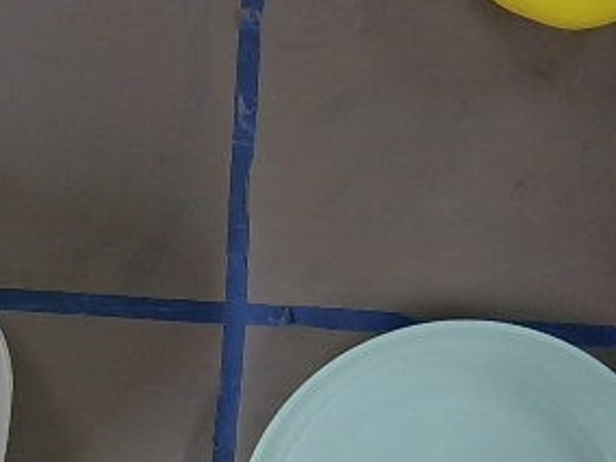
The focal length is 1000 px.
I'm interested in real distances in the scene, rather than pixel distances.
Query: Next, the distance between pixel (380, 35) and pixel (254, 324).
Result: 0.141m.
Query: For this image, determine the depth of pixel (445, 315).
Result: 0.463m.
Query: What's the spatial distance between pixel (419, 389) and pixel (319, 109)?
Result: 0.133m.
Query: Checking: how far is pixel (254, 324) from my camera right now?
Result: 0.459m.
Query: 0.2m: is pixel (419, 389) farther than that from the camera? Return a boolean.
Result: True
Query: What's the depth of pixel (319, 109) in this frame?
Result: 0.461m.
